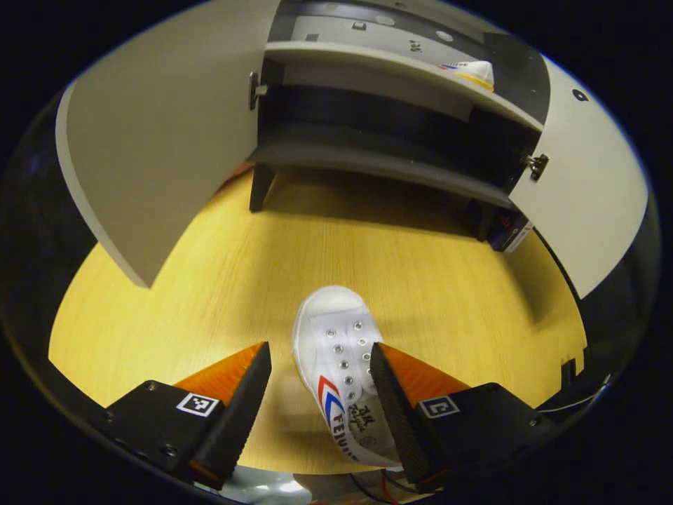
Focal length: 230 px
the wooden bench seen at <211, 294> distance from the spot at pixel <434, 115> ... 25.0 inches
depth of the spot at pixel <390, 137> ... 18.2 inches
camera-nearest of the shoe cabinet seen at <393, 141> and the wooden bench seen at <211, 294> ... The wooden bench
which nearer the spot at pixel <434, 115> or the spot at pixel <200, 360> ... The spot at pixel <200, 360>
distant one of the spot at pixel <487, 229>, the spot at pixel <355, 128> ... The spot at pixel <355, 128>
